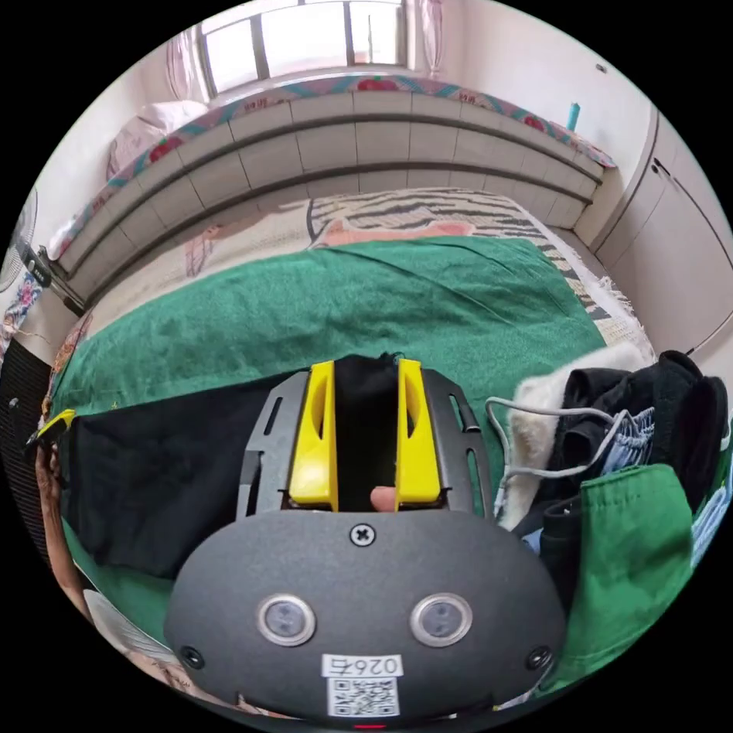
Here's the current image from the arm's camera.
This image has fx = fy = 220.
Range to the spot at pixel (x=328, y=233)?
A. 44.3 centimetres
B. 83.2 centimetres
A
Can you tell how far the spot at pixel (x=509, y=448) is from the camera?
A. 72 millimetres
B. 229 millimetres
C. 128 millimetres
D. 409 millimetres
B
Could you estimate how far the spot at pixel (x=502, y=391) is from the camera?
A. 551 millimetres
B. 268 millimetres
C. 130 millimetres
B
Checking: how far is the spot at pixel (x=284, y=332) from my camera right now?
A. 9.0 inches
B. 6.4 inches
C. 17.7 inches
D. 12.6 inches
D
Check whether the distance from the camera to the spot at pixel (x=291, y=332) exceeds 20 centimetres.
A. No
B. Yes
B
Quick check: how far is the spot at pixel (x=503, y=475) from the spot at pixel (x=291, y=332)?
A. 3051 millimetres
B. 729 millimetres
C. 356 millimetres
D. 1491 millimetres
C
